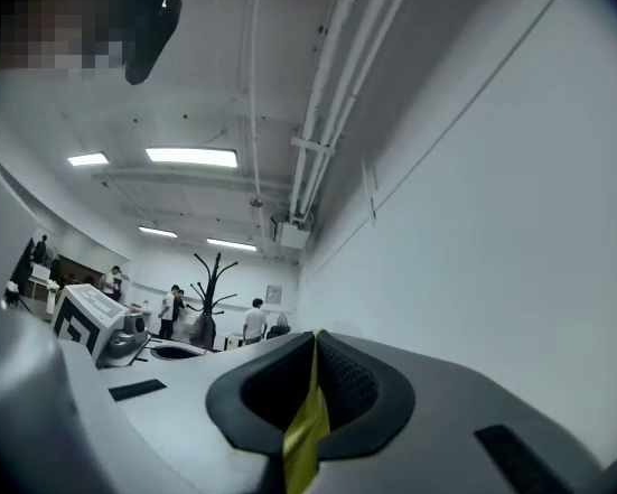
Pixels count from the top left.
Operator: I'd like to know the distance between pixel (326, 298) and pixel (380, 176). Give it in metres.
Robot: Roughly 1.510 m.
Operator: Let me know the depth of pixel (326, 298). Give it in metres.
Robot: Roughly 2.042 m.
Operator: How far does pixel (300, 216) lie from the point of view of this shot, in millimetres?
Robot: Roughly 2532 mm.
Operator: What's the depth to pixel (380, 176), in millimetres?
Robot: Roughly 1190 mm.
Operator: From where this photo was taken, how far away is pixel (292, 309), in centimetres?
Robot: Roughly 481.6 cm.
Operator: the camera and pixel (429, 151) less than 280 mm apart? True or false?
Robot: False.
